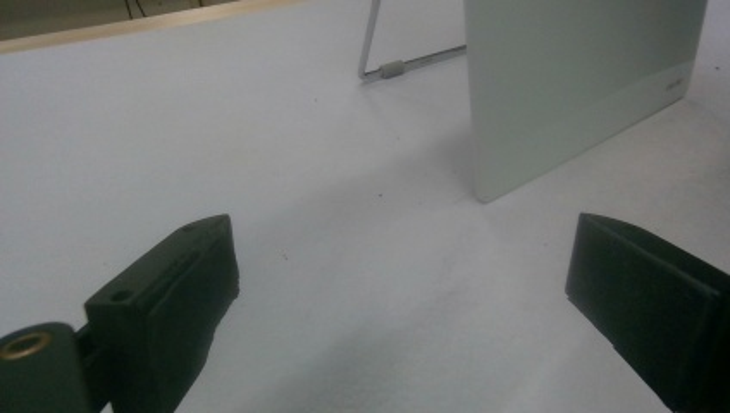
### Which is the far one, point (x=538, y=363) or point (x=445, y=59)?
It's point (x=445, y=59).

### Tell me how far it is between point (x=503, y=116) and point (x=348, y=112). Round it.
My estimate is 11 cm.

### I want to know how far point (x=266, y=167) is from the camera. Round it.
About 21 cm from the camera.

